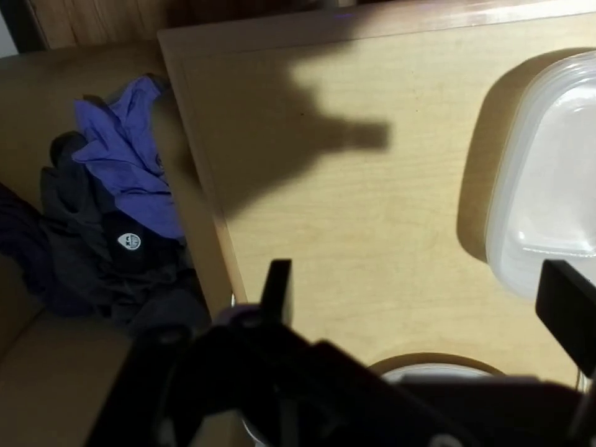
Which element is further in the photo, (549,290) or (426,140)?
(426,140)

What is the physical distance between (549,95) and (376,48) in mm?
156

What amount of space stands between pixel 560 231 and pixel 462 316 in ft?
0.52

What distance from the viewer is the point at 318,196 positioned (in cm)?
50.5

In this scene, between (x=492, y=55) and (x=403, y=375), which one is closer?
(x=492, y=55)

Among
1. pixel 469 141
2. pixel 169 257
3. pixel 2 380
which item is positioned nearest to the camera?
pixel 469 141

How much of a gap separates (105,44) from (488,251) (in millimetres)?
1108

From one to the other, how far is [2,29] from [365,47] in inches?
43.69

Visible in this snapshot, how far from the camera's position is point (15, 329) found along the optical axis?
1012 millimetres

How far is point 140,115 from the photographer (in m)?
0.72

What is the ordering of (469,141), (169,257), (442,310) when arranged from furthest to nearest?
1. (169,257)
2. (442,310)
3. (469,141)

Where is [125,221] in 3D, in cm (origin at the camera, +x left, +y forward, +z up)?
(28.4, 77.6, 0.4)

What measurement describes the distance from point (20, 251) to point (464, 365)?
856mm

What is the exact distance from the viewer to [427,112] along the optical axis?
0.43m

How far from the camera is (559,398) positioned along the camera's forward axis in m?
0.09

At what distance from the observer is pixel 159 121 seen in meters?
0.57

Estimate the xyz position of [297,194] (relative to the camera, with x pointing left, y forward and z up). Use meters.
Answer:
(0.000, 0.508, 0.032)

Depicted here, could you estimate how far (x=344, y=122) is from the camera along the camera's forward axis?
1.501 ft

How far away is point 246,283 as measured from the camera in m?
0.59

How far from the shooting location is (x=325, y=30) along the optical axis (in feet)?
1.38

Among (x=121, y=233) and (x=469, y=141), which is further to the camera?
(x=121, y=233)

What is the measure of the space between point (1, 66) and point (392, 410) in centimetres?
118.9

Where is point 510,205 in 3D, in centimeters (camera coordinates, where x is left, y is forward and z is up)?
(-18.6, 38.8, 1.6)
